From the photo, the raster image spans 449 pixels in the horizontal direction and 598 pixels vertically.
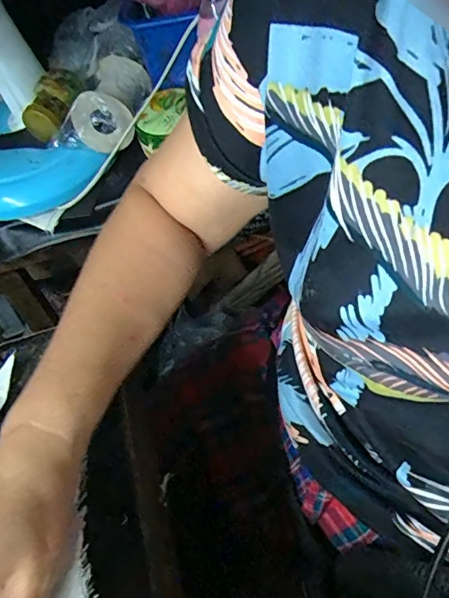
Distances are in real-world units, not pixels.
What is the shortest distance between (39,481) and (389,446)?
201 millimetres

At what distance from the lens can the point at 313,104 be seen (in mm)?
222

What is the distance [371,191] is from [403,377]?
0.312 feet

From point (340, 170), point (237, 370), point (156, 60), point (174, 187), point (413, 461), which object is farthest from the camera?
point (156, 60)

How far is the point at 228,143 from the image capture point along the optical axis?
0.280 metres

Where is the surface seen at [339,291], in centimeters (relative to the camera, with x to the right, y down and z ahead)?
(6.0, -0.4, 24.8)

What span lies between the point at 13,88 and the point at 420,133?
2.113 ft

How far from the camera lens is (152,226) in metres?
0.335

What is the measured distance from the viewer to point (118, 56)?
0.681 metres

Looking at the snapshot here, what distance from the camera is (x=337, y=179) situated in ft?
0.725

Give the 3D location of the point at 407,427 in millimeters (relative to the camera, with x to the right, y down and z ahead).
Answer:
(106, 74, 279)

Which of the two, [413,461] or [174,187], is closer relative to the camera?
[413,461]

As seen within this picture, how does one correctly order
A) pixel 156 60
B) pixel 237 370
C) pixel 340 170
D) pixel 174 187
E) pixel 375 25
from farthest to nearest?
pixel 156 60 → pixel 237 370 → pixel 174 187 → pixel 340 170 → pixel 375 25

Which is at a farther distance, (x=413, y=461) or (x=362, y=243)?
(x=413, y=461)

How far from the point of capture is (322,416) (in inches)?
13.70

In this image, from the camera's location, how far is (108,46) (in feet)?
2.230

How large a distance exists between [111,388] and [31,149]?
515mm

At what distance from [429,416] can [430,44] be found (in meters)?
0.185

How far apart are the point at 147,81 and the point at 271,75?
0.524 meters

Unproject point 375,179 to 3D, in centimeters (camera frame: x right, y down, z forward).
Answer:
(6.8, -5.4, 21.5)

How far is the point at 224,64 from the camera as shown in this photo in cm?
25.0

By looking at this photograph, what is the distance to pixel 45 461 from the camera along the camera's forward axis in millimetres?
249

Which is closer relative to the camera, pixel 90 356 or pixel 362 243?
pixel 362 243
